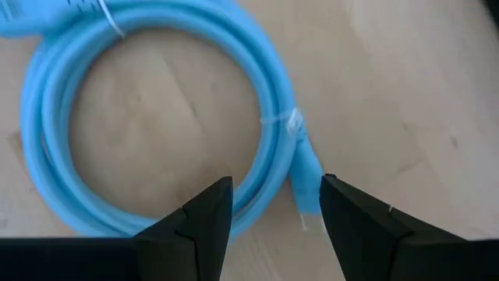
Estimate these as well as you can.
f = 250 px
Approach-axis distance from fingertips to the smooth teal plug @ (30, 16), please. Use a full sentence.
Projected onto the approach axis, the distance from the fingertips to the smooth teal plug @ (30, 16) comes to 2.0 cm.
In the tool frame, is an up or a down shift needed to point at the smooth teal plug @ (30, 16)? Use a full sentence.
In the gripper frame, pointing straight at the smooth teal plug @ (30, 16) requires the gripper to move up.
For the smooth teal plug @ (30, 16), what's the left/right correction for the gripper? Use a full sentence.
Measured left/right from the fingertips, the smooth teal plug @ (30, 16) sits 10.3 cm left.
